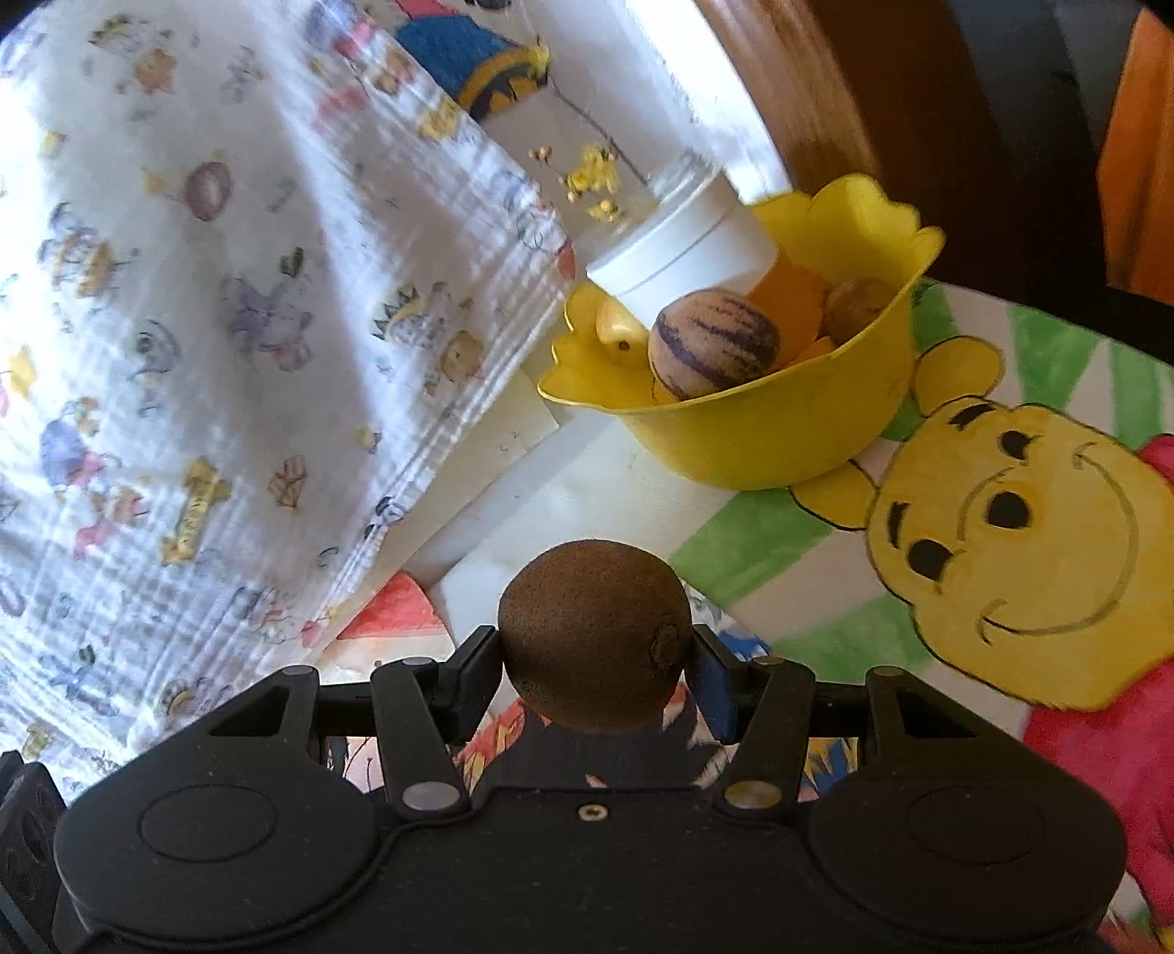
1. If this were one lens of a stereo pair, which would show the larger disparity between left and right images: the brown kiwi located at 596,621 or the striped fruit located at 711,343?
The brown kiwi.
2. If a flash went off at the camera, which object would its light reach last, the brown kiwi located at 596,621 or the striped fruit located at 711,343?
The striped fruit.
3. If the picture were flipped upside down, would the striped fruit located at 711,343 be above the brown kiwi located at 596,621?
No.
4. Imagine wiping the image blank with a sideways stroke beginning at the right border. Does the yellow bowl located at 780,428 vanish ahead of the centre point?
Yes.
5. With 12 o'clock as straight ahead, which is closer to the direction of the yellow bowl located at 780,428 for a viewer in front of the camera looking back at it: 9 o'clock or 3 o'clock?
9 o'clock.
